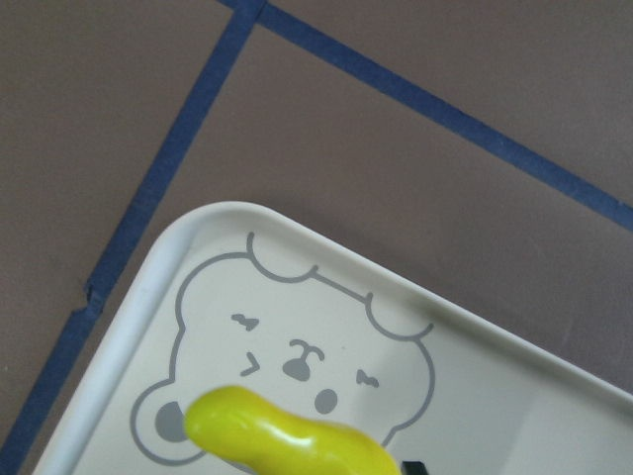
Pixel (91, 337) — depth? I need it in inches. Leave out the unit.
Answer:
7.1
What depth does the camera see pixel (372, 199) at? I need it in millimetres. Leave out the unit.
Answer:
192
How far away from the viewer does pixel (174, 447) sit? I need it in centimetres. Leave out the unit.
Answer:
18.3
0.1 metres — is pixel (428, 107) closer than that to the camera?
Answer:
No.
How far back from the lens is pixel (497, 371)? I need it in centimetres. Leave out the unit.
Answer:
19.6
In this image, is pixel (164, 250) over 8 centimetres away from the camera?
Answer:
Yes.
